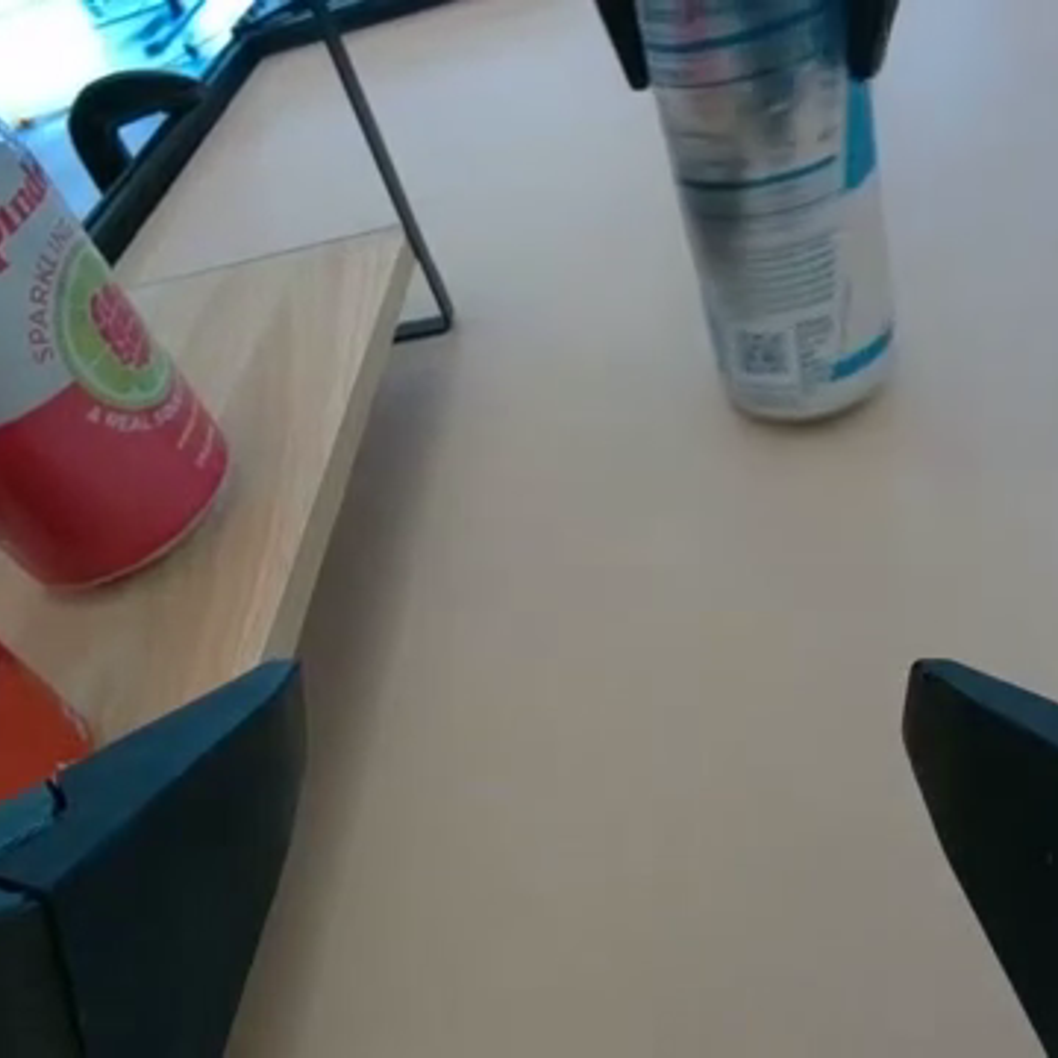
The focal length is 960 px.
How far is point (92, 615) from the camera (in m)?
0.26
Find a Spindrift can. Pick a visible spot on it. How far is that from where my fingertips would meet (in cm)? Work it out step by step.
Where the fingertips would meet: at (609, 707), depth: about 11.0 cm
Spindrift can: at (762, 104), depth: about 23.2 cm
Ahead = object depth - fingertip depth = 23.2 - 11.0 = 12.2 cm
Right of the fingertips: about 4.9 cm
Down from the fingertips: about -12.6 cm
Straight-line distance = sqrt(ahead^2 + right^2 + down^2) = sqrt(12.2^2 + 4.9^2 + (-12.6)^2) = 18.2 cm
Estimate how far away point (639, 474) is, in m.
0.30
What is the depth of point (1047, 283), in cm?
30.5
